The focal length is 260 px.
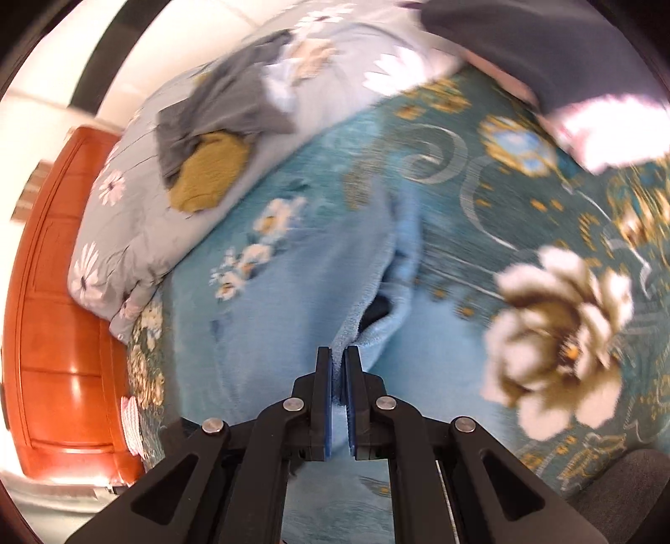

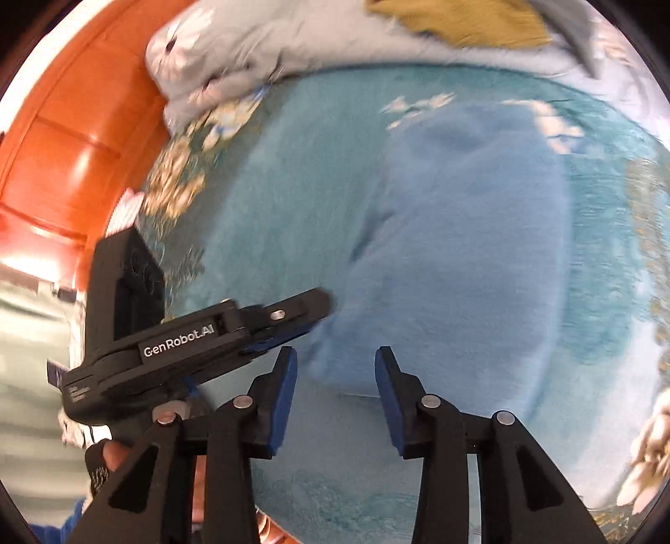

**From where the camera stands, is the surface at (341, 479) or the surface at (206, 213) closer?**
surface at (341, 479)

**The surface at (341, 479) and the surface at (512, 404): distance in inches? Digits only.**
5.6

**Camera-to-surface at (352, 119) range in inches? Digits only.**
9.3

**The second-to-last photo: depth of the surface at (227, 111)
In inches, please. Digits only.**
10.8

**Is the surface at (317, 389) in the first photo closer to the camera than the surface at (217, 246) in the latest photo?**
Yep.

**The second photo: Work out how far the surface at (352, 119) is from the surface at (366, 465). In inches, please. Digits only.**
12.8

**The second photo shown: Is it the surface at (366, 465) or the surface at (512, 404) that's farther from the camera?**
surface at (366, 465)

